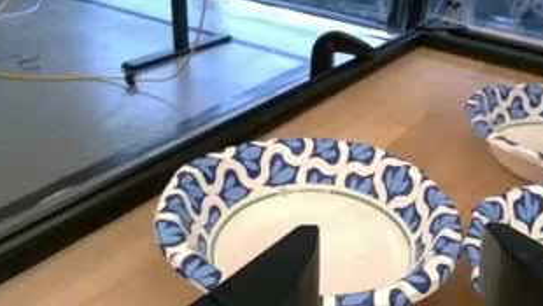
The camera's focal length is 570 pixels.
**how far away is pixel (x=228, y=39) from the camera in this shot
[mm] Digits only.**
3654

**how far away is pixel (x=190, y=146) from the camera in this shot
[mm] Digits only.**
470

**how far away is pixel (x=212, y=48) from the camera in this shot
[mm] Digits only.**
3665

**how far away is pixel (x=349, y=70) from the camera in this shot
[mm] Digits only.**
647

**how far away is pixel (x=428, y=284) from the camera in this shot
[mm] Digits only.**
285

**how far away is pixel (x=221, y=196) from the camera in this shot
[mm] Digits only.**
394

